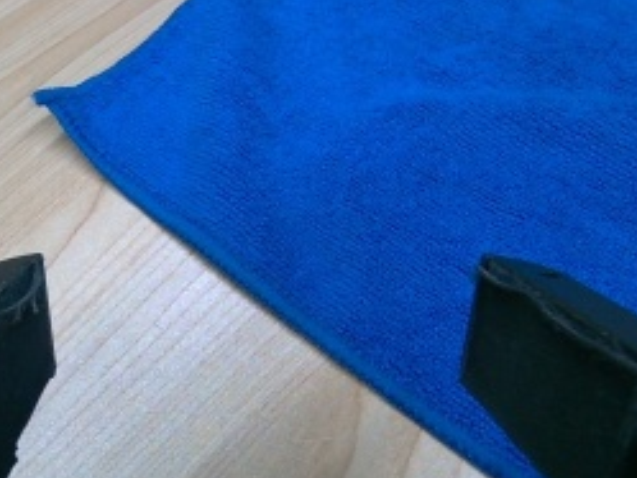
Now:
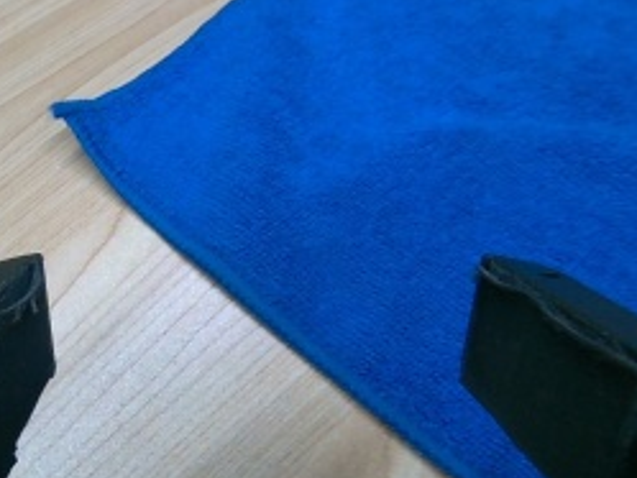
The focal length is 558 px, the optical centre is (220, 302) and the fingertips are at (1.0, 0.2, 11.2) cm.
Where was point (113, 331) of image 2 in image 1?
[98, 299]
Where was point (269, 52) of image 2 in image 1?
[241, 31]
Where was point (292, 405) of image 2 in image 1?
[268, 360]
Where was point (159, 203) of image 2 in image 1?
[143, 181]
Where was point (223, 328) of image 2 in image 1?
[201, 292]
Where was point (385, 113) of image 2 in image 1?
[351, 87]
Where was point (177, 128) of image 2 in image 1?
[157, 110]
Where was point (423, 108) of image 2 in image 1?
[387, 81]
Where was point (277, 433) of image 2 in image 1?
[257, 386]
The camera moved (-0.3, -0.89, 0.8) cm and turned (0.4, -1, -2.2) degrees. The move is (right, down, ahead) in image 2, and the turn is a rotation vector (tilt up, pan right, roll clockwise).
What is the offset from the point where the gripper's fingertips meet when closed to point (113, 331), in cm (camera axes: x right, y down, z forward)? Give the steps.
Match in image 1: (98, 299)
Lens distortion: small
Without the rotation = (98, 299) rotated by (-0.4, 1, 2.2) degrees = (108, 298)
Shift in y = 298 - 331 = -33 px
Pixels from centre = 298 - 302 = -4 px
Depth = (focal length × move down - pixels from centre × move ahead) / shift = (558 × (-0.89) - (-4) × 0.8) / (-33) = (-496.62 - (-3.2)) / (-33) = -493.42 / (-33) = 15.0 cm
Right of the camera = (x - centre x) × depth / focal length = (113 - 220) × 15.0 / 558 = -2.9 cm
Down from the camera = (y - centre y) × depth / focal length = (331 - 302) × 15.0 / 558 = 0.8 cm
Offset = (right, down, depth) - fingertips = (-2.9, 0.8, 15.0) - (1.0, 0.2, 11.2) = (-3.9, 0.6, 3.8) cm
Would the fingertips close on that exact spot? no
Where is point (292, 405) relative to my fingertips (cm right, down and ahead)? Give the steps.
Match in image 1: (268, 360)
Lens distortion: small
Without the rotation = (268, 360) rotated by (-0.4, 1, 2.2) degrees = (276, 366)
Shift in y = 366 - 405 = -39 px
Pixels from centre = 366 - 302 = 64 px
Depth = (focal length × move down - pixels from centre × move ahead) / shift = (558 × (-0.89) - 64 × 0.8) / (-39) = (-496.62 - 51.2) / (-39) = -547.82 / (-39) = 14.0 cm
Right of the camera = (x - centre x) × depth / focal length = (292 - 220) × 14.0 / 558 = 1.8 cm
Down from the camera = (y - centre y) × depth / focal length = (405 - 302) × 14.0 / 558 = 2.6 cm
Offset = (right, down, depth) - fingertips = (1.8, 2.6, 14.0) - (1.0, 0.2, 11.2) = (0.8, 2.4, 2.8) cm
Would the fingertips close on that exact spot? no
